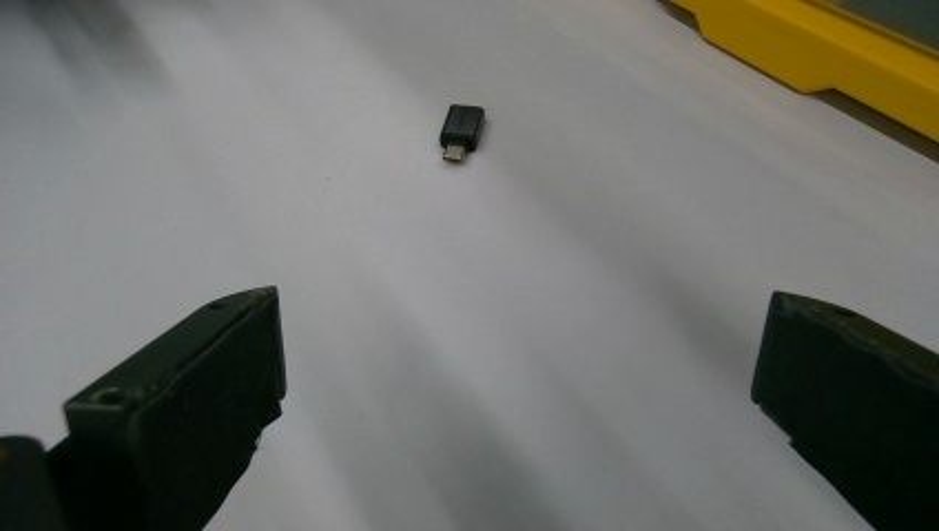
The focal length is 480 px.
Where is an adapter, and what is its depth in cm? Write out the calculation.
Pixel: (461, 127)
Edge pixels: (444, 127), (480, 139)
Size in pixels = √((480 - 444)² + (139 - 127)²) = 38 px
Actual size ≈ 1.5 cm
Distance = focal length · actual size / size in pixels = 480 · 1.5 / 38 = 18.9 cm
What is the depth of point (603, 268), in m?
0.163
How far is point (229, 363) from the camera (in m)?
0.070
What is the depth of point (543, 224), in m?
0.174
